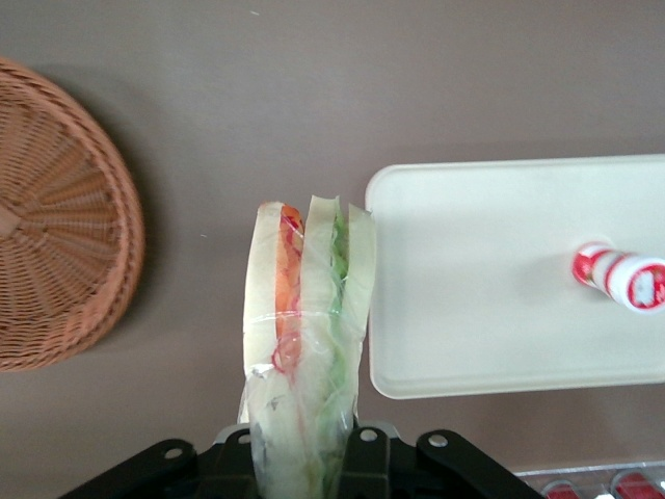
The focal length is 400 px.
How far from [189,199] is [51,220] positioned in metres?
0.137

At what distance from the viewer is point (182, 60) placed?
1.259ft

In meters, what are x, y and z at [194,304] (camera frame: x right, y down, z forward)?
(-0.154, 0.053, 0.440)

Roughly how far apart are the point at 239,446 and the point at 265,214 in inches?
3.66

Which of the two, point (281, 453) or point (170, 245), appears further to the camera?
point (170, 245)

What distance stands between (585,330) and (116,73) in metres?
0.571

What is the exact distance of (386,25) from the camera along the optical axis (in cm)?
38.5

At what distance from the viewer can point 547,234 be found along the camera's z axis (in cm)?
43.7

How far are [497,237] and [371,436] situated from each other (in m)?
0.367

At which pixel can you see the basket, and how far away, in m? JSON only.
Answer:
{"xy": [63, 217], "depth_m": 0.400}

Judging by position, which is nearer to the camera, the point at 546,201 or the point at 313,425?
the point at 313,425

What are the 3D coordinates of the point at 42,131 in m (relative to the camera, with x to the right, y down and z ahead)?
(-0.279, -0.118, 0.380)

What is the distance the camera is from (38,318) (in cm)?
42.7

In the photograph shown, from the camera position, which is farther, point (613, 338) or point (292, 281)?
point (613, 338)

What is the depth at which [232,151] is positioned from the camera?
0.405m

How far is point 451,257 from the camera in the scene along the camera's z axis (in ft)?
1.437

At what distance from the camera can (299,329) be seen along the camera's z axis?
13.0 cm

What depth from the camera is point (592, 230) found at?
17.26 inches
